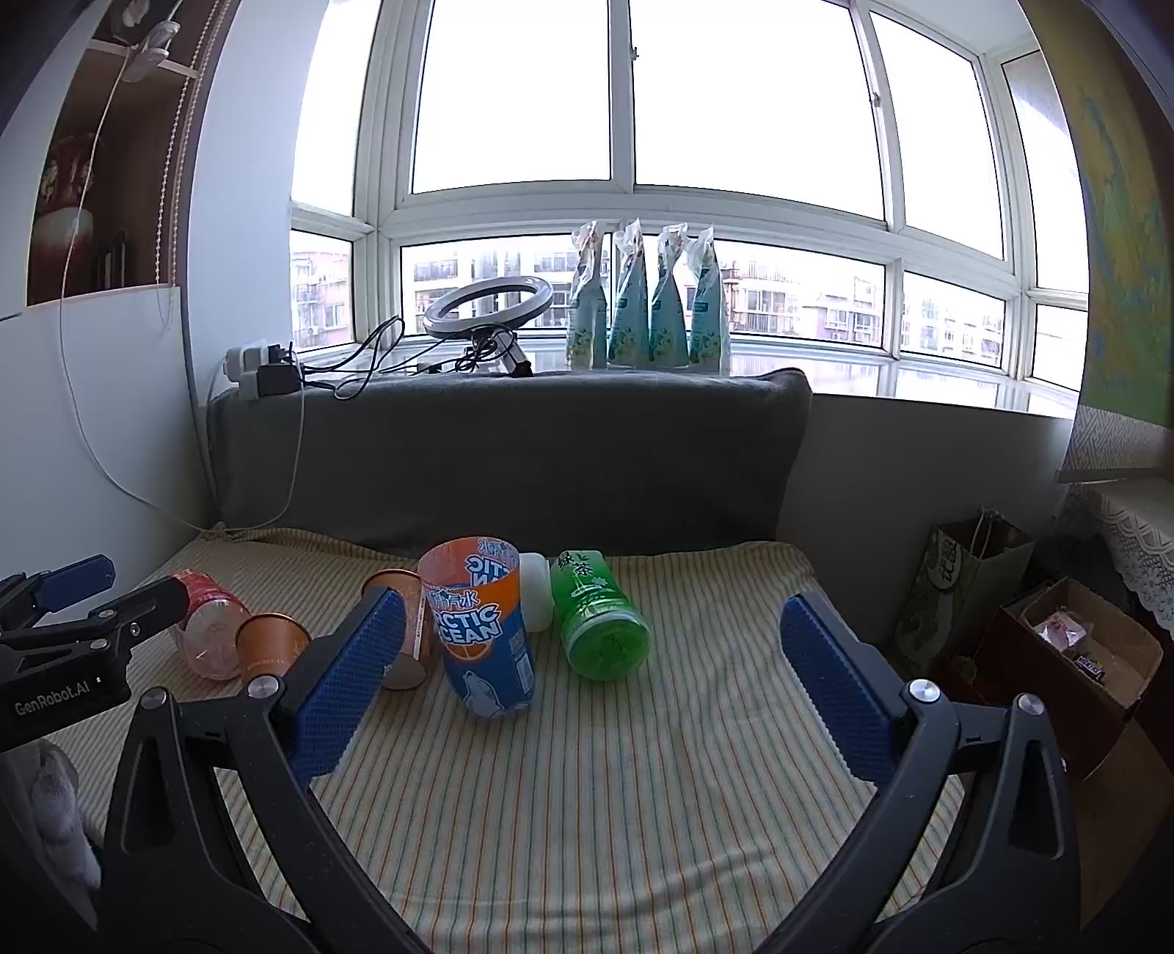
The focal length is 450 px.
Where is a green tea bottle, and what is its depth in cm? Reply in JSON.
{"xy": [599, 613], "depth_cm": 31.8}
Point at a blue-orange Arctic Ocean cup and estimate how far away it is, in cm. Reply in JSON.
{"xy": [481, 627], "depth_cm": 25.9}
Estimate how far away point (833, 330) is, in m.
1.24
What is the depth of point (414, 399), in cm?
49.6
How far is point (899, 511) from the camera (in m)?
0.54
